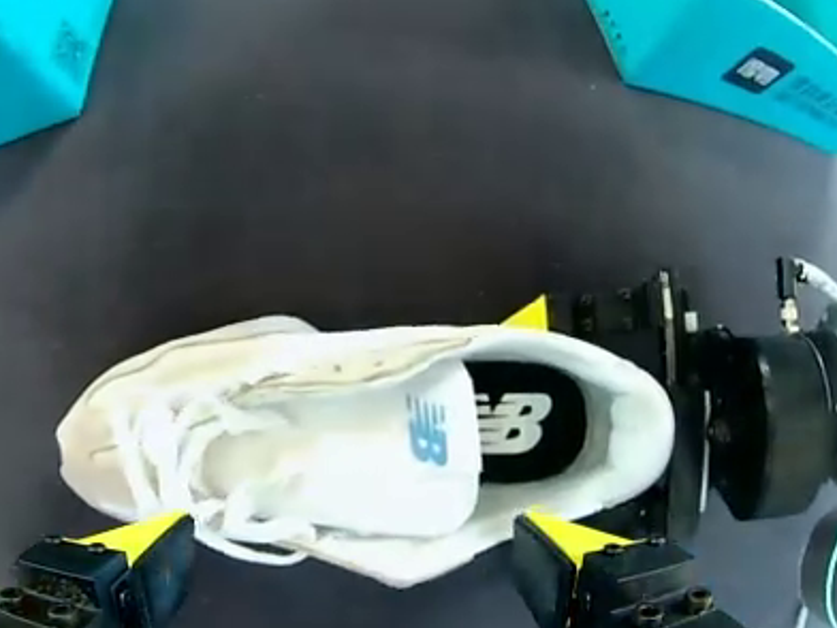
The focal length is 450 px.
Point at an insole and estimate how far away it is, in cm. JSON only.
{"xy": [534, 413], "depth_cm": 20.7}
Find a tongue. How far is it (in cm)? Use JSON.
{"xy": [368, 460], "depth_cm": 15.7}
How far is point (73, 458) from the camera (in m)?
0.18
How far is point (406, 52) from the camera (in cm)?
25.8
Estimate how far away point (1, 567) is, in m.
0.24
